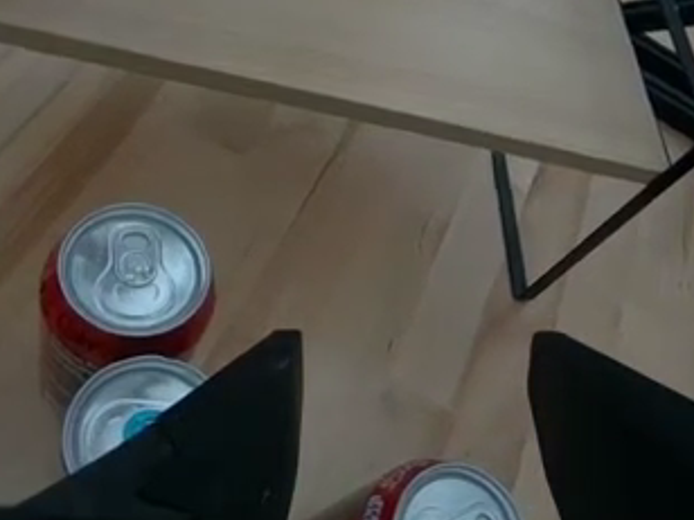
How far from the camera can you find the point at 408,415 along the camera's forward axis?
417mm

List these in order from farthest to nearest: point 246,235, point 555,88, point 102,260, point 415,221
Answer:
point 415,221 → point 246,235 → point 555,88 → point 102,260

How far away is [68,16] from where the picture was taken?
281 mm

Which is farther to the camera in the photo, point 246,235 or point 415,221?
point 415,221

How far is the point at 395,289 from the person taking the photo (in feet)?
1.489

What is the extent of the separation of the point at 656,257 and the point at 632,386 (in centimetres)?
50.7

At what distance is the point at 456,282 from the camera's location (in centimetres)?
47.4

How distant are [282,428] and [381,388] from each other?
13.27 inches

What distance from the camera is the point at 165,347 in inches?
10.44

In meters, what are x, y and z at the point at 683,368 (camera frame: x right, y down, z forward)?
(0.235, 0.075, 0.507)

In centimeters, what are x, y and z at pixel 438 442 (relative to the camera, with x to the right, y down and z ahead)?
(5.2, 10.3, 41.5)

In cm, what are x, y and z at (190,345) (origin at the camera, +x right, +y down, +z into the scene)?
(-6.0, 3.3, 28.0)

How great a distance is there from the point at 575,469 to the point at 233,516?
4.5cm

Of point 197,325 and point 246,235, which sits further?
point 246,235

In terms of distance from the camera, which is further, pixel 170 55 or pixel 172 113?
pixel 172 113

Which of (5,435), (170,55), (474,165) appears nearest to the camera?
(170,55)

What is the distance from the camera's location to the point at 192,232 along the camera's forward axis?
0.282 meters

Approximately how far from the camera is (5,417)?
344 mm

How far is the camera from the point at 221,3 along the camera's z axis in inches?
12.34

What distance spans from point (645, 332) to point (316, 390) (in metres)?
0.250

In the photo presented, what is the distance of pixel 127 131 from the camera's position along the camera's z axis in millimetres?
441

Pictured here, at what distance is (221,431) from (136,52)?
24.5cm

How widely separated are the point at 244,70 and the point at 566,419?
24.0 cm
